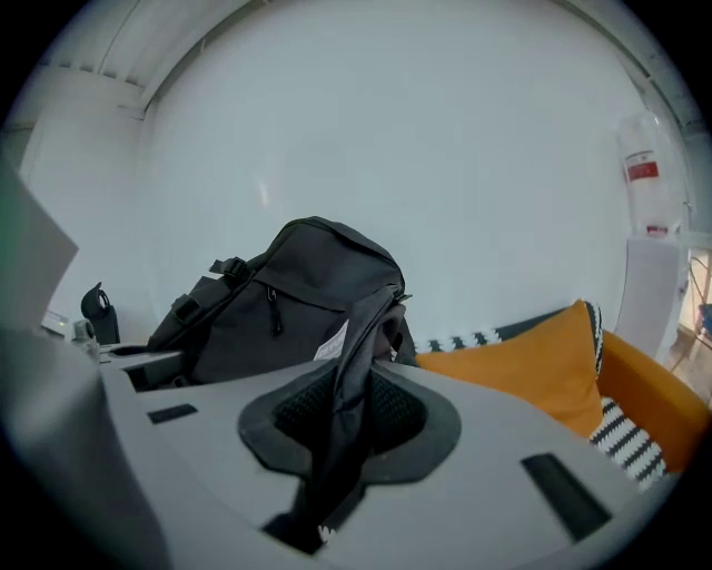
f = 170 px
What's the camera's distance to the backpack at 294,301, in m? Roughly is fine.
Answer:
Its depth is about 0.20 m.
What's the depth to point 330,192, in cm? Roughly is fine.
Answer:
Around 41 cm.
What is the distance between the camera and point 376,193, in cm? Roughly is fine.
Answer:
Close to 39 cm.
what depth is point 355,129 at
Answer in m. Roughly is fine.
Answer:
Close to 0.35 m.
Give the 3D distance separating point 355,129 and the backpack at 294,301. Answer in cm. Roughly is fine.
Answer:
They're about 46 cm apart.
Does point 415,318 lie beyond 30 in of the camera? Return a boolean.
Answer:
false
